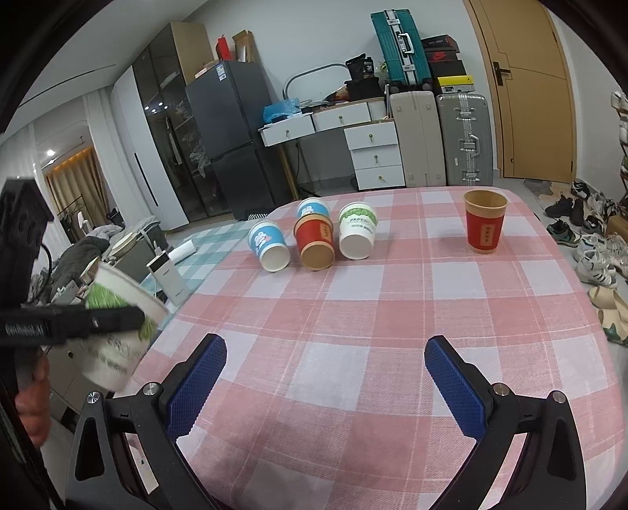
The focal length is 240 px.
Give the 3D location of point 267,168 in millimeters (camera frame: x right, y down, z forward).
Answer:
(-478, -864, 1858)

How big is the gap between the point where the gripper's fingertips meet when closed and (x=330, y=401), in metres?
0.129

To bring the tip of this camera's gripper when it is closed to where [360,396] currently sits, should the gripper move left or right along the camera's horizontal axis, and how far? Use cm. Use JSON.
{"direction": "right", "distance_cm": 3.5}

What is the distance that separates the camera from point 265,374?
262 millimetres

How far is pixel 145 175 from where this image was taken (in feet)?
7.363

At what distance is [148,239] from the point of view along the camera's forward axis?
129.1 cm

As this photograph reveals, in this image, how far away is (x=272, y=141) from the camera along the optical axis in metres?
1.626

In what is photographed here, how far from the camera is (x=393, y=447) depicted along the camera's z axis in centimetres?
16.2

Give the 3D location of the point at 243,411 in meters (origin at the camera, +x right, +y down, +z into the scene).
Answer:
(-0.090, 0.156, 0.225)

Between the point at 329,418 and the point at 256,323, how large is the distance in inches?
7.16

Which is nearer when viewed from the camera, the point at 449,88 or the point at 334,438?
the point at 334,438

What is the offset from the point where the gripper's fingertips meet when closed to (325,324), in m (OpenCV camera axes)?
(0.000, 0.031, 0.175)

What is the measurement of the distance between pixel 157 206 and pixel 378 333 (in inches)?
130.42

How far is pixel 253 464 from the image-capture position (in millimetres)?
171

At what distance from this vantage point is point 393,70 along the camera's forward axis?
3.737 ft

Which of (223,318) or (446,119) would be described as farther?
(446,119)

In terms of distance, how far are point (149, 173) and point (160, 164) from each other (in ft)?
0.973

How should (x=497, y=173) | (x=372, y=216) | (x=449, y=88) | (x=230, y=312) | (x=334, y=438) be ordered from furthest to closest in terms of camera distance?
1. (x=497, y=173)
2. (x=449, y=88)
3. (x=372, y=216)
4. (x=230, y=312)
5. (x=334, y=438)

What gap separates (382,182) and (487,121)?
0.917m

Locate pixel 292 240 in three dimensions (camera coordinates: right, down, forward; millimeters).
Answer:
(-70, -68, 519)

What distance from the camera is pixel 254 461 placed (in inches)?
6.85

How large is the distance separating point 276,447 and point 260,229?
36.6 cm

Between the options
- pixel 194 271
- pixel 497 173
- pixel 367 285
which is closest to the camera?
pixel 367 285

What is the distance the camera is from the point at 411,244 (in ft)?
1.297

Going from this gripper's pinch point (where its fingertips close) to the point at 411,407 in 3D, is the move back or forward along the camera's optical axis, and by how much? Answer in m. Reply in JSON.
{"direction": "forward", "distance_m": 0.060}

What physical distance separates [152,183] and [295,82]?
2.088 metres

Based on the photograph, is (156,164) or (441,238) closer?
(441,238)
